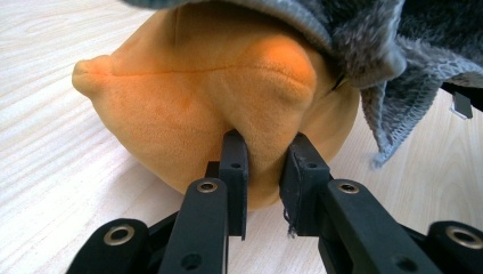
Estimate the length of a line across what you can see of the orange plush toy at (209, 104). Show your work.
Physical size ≈ 7.9 cm
Edges: (149, 169), (283, 27)
Apparent size = √((283 - 149)² + (169 - 27)²) = 195 px
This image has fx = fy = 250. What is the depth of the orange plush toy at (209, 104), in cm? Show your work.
Distance = focal length × physical size / apparent size = 250 × 7.9 / 195 = 10.1 cm
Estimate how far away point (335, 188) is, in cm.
6.9
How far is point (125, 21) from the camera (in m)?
0.25
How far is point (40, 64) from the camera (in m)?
0.19
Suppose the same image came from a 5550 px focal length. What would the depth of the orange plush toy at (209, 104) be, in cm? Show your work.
Distance = focal length × physical size / apparent size = 5550 × 7.9 / 195 = 224.8 cm
